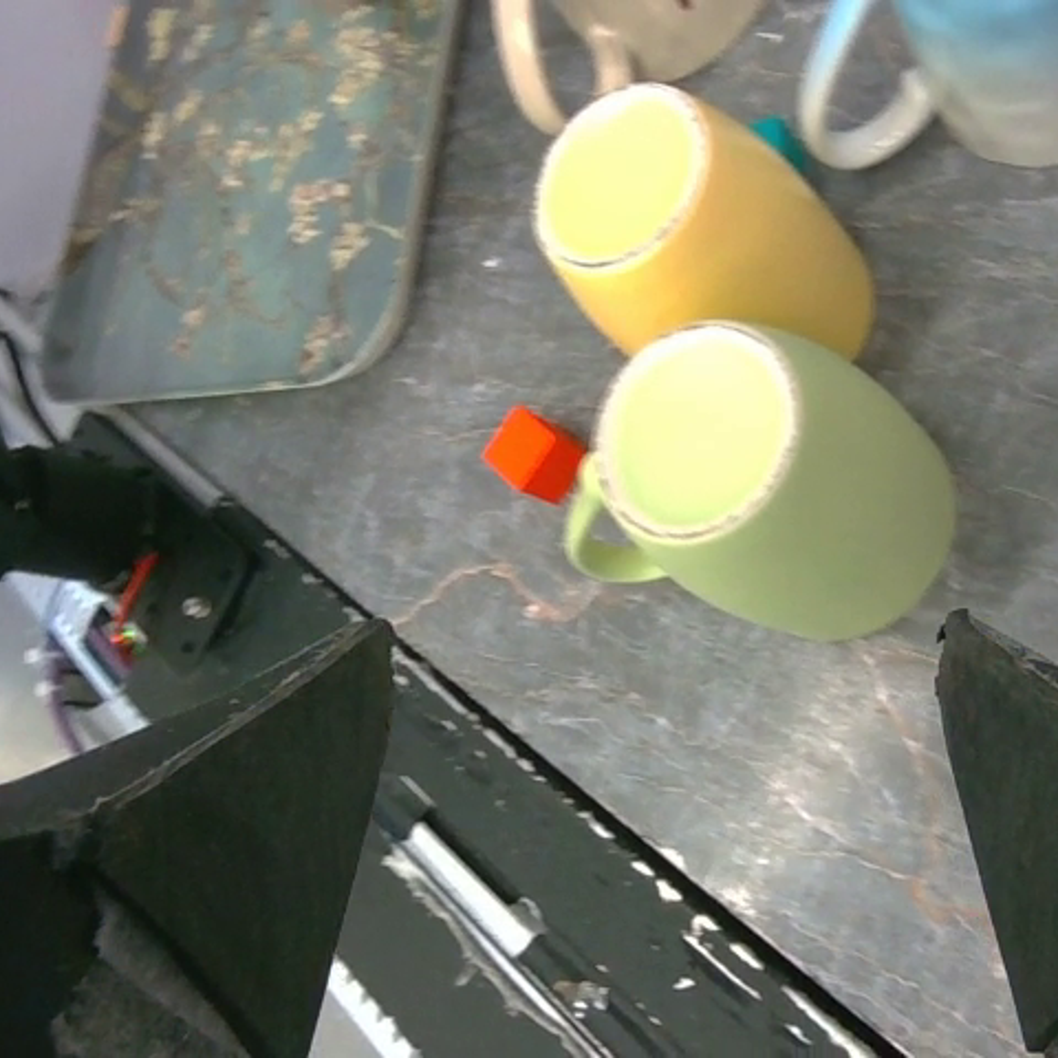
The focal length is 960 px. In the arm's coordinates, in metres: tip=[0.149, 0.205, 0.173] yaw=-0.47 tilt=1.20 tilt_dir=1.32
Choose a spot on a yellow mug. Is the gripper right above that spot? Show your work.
Yellow mug: at (704, 221)
Going straight down, the gripper lands at: (940, 707)
Gap right in the image ≈ -0.028 m
Gap up in the image ≈ 0.121 m
Image right, in the arm's axes = (cos(yaw), sin(yaw)) = (cos(-0.47), sin(-0.47)) = (0.892, -0.453)
Image up, in the arm's axes = (-sin(yaw), cos(yaw)) = (0.453, 0.892)
Move = gap right · image right + gap up · image up = -0.028 · (0.892, -0.453) + 0.121 · (0.453, 0.892) = (0.030, 0.121) m
Goal = tip + move = (0.149, 0.205) + (0.030, 0.121) = (0.179, 0.326) m
Length of the move = √(0.030² + 0.121²) = 0.125 m
Lined up (within 0.02 m)? 0.125 ≥ 0.02, so no
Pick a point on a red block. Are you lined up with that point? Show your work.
Red block: at (534, 452)
Going straight down, the gripper lands at: (940, 707)
Gap right in the image ≈ -0.137 m
Gap up in the image ≈ 0.098 m
Image right, in the arm's axes = (cos(yaw), sin(yaw)) = (cos(-0.47), sin(-0.47)) = (0.892, -0.453)
Image up, in the arm's axes = (-sin(yaw), cos(yaw)) = (0.453, 0.892)
Move = gap right · image right + gap up · image up = -0.137 · (0.892, -0.453) + 0.098 · (0.453, 0.892) = (-0.078, 0.149) m
Goal = tip + move = (0.149, 0.205) + (-0.078, 0.149) = (0.071, 0.354) m
Length of the move = √((-0.078)² + 0.149²) = 0.168 m
Lined up (within 0.02 m)? 0.168 ≥ 0.02, so no
